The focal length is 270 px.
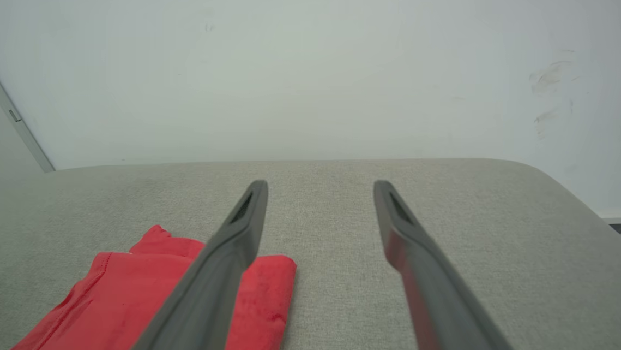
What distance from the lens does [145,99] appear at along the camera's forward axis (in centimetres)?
68.4

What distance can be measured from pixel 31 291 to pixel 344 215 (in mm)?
383

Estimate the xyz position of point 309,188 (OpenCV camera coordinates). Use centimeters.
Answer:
(-0.2, 2.1, 42.9)

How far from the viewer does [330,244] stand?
318 mm

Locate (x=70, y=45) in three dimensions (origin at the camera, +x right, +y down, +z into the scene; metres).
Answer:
(-0.588, -0.318, 0.633)

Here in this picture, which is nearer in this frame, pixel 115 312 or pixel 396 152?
pixel 115 312

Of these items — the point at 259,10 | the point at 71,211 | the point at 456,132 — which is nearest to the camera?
the point at 71,211

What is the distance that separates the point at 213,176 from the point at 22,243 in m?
0.284

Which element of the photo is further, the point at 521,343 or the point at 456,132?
the point at 456,132

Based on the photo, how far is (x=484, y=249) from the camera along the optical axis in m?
0.298

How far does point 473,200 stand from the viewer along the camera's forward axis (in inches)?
14.76

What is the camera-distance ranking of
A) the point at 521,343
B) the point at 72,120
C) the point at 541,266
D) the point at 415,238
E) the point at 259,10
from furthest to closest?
the point at 72,120
the point at 259,10
the point at 541,266
the point at 521,343
the point at 415,238

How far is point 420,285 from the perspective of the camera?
0.067 m

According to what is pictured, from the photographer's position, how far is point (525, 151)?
63.2 centimetres

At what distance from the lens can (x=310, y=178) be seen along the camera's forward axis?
457mm

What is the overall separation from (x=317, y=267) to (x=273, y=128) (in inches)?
17.95

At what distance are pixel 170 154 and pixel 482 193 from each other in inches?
29.99

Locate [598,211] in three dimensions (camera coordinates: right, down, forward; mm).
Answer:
(810, 103, 693)

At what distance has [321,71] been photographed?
59.4 centimetres

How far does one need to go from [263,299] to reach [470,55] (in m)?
0.606

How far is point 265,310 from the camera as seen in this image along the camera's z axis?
231 millimetres

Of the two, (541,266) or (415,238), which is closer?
(415,238)

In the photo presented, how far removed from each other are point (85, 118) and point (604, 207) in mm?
1478
